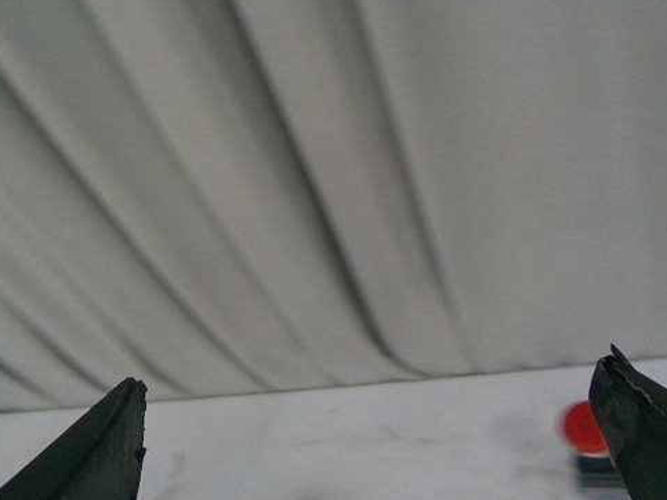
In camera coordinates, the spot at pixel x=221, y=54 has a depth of 322 millimeters.
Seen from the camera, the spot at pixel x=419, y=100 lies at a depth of 313 millimeters.
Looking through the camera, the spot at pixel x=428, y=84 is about 306 millimeters away.
